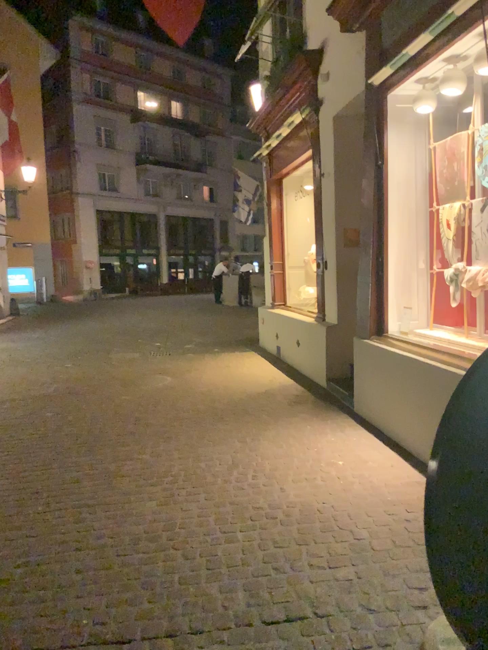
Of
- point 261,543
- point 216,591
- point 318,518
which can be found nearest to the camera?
point 216,591

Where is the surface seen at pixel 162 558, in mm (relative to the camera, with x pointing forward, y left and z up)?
(2750, 407, -1221)

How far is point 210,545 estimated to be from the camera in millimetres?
2830

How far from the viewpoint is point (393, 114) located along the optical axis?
4.55 metres

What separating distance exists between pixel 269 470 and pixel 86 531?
128cm

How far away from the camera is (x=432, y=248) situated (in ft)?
14.2

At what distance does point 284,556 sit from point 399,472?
1216mm

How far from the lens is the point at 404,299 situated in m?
4.62

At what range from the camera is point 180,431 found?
4789mm

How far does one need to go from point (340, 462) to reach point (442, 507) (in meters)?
2.49

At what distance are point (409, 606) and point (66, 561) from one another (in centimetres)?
170

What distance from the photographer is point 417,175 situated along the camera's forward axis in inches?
176

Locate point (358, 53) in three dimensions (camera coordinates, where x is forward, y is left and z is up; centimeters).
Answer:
(491, -104, 239)

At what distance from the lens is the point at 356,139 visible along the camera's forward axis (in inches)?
194

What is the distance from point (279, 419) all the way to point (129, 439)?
134 centimetres

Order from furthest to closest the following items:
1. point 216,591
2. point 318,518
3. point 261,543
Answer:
point 318,518, point 261,543, point 216,591

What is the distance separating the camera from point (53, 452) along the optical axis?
4473mm

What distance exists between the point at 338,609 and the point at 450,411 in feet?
4.45

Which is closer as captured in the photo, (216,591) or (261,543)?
(216,591)

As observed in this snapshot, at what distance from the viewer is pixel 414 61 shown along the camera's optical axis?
152 inches

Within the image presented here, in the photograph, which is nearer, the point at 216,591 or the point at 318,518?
the point at 216,591

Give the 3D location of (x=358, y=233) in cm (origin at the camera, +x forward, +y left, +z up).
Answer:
(496, -106, 77)
